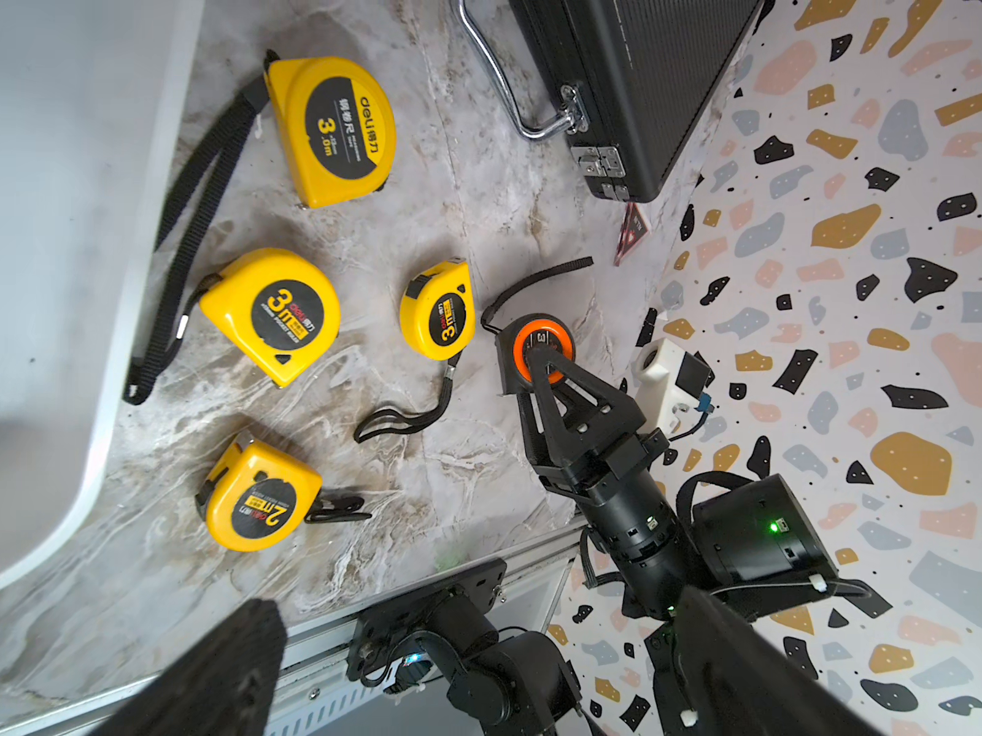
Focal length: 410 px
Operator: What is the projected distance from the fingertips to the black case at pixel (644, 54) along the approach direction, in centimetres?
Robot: I'd say 26.2 centimetres.
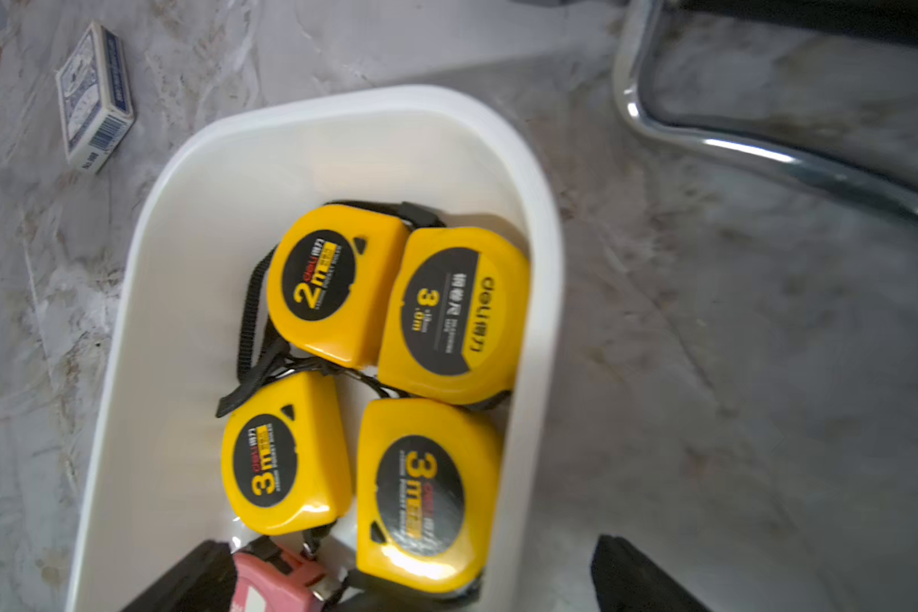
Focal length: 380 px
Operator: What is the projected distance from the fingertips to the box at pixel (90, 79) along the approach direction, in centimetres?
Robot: I'd say 28.1 centimetres.
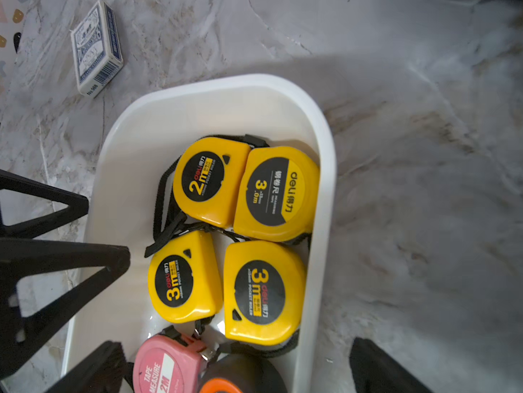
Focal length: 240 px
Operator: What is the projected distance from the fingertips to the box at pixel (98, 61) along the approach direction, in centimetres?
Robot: I'd say 26.0 centimetres.
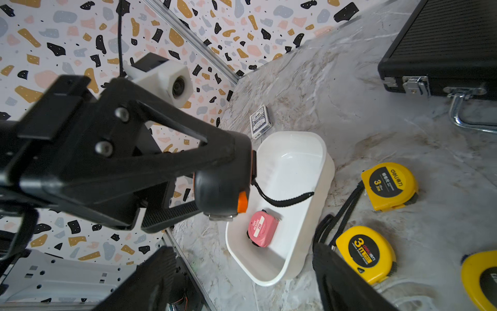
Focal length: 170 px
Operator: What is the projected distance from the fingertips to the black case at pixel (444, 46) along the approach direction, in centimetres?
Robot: I'd say 18.4 centimetres.
